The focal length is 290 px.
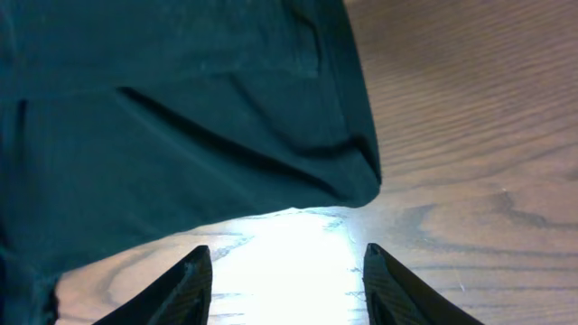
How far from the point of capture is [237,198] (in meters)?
0.28

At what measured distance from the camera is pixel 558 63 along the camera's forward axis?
8.60 inches

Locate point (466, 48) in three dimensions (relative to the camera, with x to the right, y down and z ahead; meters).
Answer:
(0.142, -0.089, 0.229)

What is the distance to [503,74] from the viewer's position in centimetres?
22.6

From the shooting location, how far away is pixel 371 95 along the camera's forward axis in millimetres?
247

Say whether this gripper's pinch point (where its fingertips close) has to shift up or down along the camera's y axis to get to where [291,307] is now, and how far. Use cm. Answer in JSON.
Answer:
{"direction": "down", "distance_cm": 10.6}

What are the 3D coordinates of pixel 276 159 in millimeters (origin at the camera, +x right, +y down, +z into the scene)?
(-9, -2, 267)

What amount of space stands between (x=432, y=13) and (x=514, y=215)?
0.574 feet

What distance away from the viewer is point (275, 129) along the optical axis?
0.873 feet

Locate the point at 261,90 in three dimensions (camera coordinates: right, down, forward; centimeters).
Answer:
(-2.2, -6.4, 26.6)

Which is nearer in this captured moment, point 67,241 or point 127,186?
point 127,186

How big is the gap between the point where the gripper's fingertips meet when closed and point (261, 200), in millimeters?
179

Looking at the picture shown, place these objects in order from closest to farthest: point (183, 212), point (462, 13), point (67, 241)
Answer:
point (462, 13) < point (183, 212) < point (67, 241)

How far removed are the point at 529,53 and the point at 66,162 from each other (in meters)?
0.45

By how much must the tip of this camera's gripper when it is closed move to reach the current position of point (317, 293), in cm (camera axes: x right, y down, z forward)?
(2.9, 8.9, 17.9)

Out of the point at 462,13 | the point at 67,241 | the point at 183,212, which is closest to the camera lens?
the point at 462,13

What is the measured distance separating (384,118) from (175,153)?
19.8 centimetres

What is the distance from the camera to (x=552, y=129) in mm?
223

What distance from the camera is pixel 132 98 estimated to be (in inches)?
11.52

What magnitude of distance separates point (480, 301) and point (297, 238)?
0.16m

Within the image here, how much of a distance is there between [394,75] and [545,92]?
0.11m

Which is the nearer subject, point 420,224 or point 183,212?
point 420,224

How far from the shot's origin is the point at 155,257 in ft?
1.01

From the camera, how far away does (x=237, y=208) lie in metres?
0.28

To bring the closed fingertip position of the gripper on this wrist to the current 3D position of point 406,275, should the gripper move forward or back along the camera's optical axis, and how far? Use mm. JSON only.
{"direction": "back", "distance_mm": 24}

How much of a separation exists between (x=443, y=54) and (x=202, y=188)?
0.793 ft

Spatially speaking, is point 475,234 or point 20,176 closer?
point 475,234
